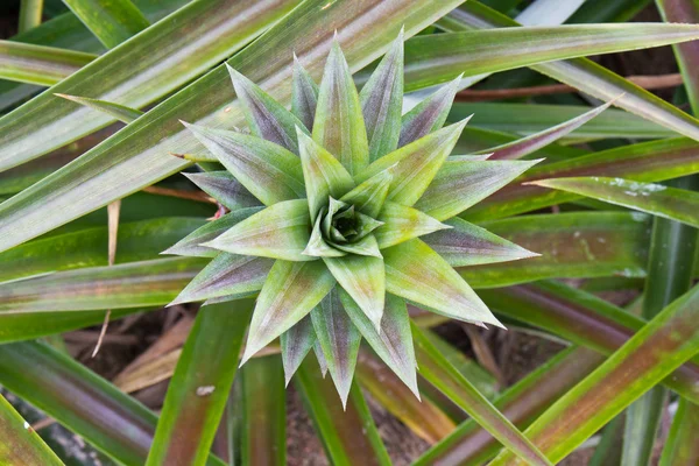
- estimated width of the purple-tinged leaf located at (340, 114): 1.0 in
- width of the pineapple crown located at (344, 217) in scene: 7.9 in
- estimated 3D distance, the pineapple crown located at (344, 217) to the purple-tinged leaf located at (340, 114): 2.2 in
